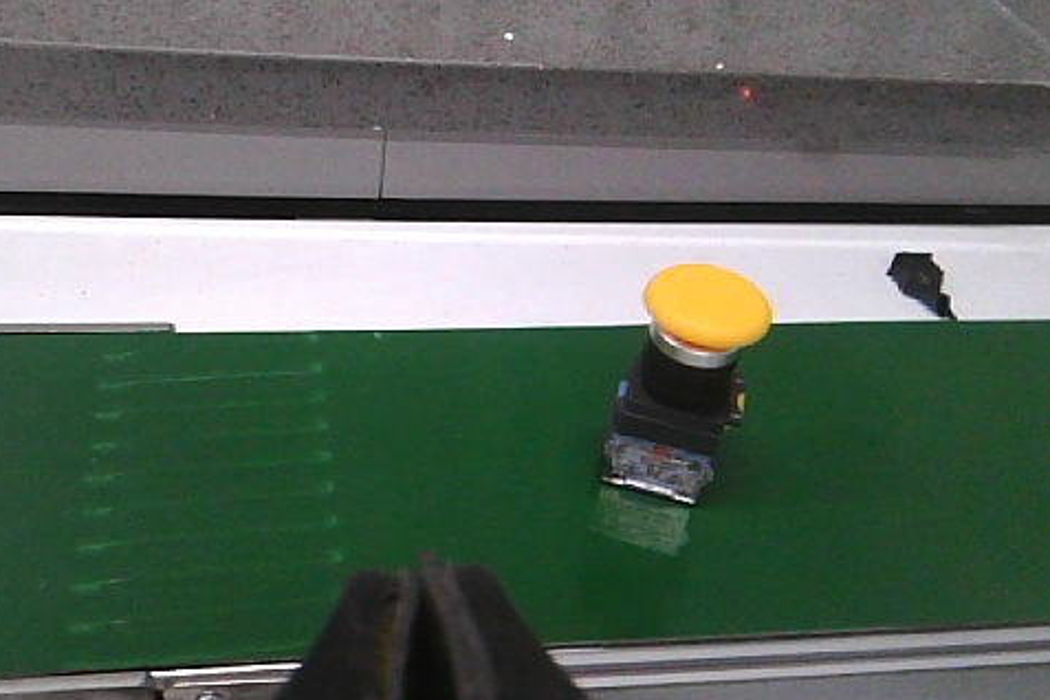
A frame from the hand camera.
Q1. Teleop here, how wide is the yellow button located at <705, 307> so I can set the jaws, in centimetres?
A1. I'd put it at 3.7 centimetres.

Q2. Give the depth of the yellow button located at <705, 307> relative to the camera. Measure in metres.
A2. Looks like 0.324 metres.

